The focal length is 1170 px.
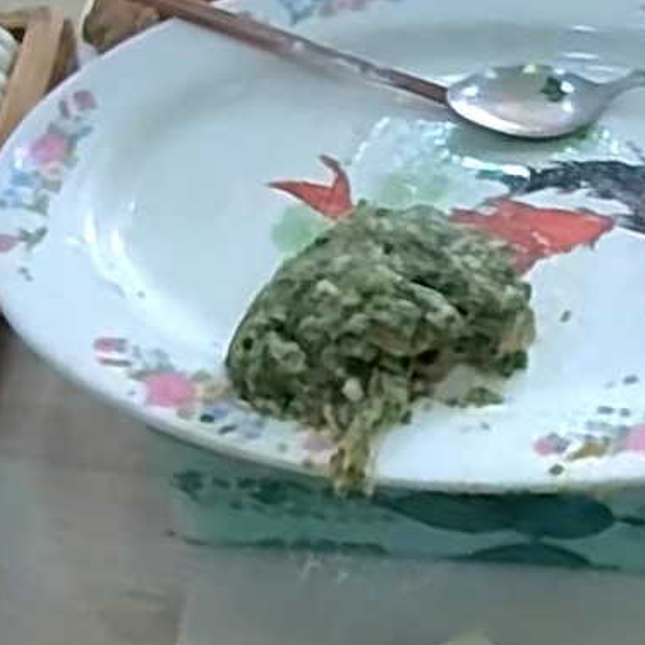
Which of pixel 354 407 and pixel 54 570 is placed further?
pixel 54 570

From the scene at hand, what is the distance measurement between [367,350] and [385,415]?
0.020 m

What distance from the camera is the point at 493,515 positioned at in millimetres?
391

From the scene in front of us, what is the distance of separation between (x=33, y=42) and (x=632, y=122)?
30.6 cm

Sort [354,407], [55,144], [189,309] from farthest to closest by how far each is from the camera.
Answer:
[55,144] > [189,309] > [354,407]

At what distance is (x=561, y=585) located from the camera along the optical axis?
0.406m

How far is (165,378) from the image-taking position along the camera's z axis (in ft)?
1.173

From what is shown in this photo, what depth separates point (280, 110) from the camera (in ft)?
1.480

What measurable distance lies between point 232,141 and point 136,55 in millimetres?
58

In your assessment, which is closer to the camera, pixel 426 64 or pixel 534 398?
pixel 534 398

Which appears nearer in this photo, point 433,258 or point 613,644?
point 433,258

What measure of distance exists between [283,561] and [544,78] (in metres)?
0.205

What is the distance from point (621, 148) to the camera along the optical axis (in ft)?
1.402

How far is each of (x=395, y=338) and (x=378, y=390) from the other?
0.015 meters

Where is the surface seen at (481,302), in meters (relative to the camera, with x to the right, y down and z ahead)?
(0.048, -0.006, 0.356)

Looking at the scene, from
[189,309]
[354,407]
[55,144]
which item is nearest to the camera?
[354,407]

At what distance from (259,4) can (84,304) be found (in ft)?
0.537

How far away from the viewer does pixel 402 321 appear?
33.8 cm

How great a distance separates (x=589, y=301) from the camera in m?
0.382

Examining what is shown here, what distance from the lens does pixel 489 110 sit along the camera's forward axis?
0.440 m

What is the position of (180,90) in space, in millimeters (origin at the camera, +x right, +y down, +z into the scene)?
(-56, -91, 456)

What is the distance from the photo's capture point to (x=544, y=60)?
0.450 meters

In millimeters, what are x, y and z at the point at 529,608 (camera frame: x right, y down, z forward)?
(69, 94, 403)
